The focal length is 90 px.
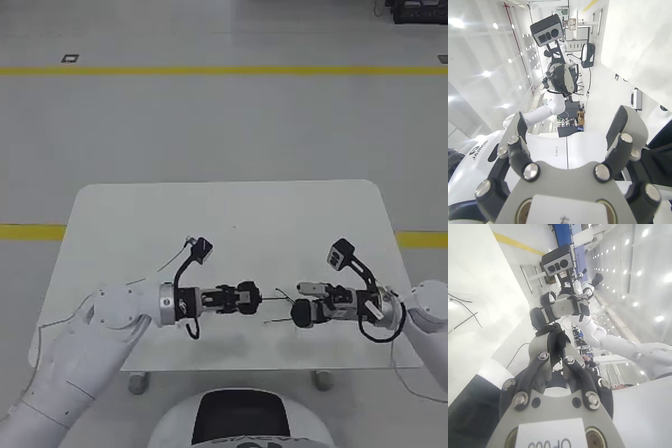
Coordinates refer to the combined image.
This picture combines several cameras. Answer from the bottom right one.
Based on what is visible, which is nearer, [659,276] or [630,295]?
[659,276]

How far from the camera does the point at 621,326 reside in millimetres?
5336

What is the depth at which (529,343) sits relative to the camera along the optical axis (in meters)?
1.573

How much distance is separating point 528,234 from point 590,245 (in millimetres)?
4617

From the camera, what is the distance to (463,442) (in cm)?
43.0

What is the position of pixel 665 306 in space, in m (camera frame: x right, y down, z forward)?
(3.871, -1.092, 3.525)

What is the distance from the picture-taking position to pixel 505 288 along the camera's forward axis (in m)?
0.414

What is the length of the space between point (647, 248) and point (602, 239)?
2636 mm

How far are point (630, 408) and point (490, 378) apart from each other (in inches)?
27.74

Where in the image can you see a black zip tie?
(467, 320)

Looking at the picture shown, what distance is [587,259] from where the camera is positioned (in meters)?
5.710

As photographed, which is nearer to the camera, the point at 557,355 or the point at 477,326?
the point at 557,355

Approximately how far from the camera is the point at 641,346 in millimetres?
427

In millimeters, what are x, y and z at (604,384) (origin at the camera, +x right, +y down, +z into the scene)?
(33, 37, 73)

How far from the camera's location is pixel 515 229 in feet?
5.649

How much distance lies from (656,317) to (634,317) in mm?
1008

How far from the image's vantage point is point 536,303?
2.050m

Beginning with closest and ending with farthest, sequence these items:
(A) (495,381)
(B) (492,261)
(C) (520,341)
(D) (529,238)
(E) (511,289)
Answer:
(B) (492,261), (E) (511,289), (A) (495,381), (C) (520,341), (D) (529,238)
